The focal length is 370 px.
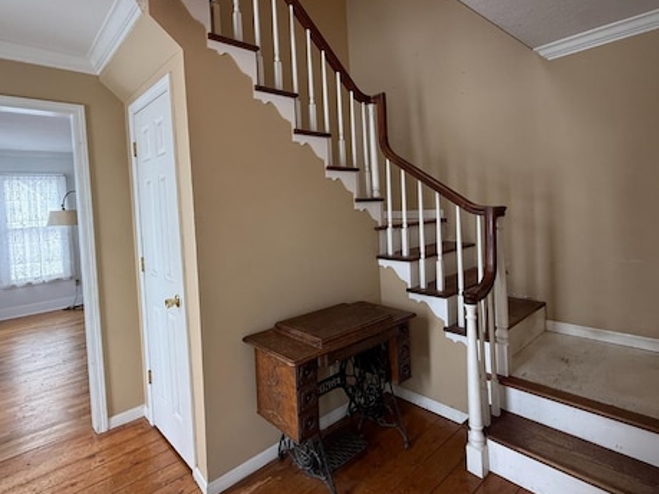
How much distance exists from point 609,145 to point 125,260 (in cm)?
336

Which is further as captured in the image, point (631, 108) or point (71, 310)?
point (71, 310)

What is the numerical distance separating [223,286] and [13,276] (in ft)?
17.4

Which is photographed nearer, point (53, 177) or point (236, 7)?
point (236, 7)

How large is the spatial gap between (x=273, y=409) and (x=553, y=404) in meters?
1.46

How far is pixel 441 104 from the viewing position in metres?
3.07

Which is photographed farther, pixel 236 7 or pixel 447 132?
pixel 447 132

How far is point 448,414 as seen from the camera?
247cm

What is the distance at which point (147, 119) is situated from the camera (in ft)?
7.05

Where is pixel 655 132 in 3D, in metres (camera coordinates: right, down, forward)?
(2.00, -0.72, 2.25)

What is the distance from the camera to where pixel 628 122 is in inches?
91.4

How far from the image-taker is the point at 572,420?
201cm

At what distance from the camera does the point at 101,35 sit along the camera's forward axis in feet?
6.34

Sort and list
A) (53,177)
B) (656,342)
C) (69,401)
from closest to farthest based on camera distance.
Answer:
(656,342) < (69,401) < (53,177)

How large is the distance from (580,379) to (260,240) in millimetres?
1956

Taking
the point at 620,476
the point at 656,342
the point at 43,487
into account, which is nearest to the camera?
the point at 620,476

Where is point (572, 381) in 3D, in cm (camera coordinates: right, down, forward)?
(135, 73, 218)

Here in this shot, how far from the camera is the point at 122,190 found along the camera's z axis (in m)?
2.50

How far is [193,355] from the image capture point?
195 centimetres

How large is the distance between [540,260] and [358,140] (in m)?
1.64

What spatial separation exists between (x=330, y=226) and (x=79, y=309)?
5.22 meters

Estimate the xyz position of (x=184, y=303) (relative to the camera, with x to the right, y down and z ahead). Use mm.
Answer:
(-759, 282, 1938)

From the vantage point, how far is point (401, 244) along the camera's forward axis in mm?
2694
